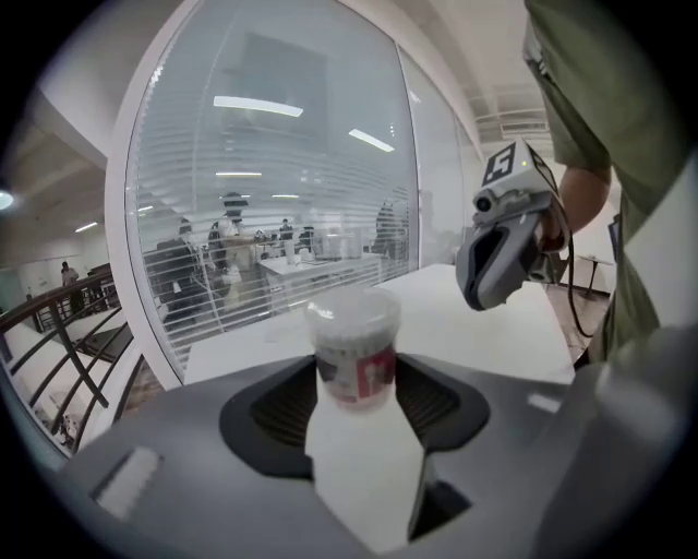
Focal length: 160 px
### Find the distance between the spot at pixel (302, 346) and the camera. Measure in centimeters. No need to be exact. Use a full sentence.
From where the picture was taken, the spot at pixel (302, 346) is about 30 centimetres away.

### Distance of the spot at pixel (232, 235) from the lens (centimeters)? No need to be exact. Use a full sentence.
The distance from the camera to the spot at pixel (232, 235) comes out to 34 centimetres.

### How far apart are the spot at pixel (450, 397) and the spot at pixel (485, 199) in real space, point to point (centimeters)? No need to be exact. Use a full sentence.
Measured point to point, the spot at pixel (450, 397) and the spot at pixel (485, 199) are 21 centimetres apart.

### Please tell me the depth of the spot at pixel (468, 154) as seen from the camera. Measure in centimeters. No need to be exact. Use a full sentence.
The spot at pixel (468, 154) is at a depth of 143 centimetres.

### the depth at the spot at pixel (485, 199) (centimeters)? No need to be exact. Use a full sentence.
The spot at pixel (485, 199) appears at a camera distance of 15 centimetres.

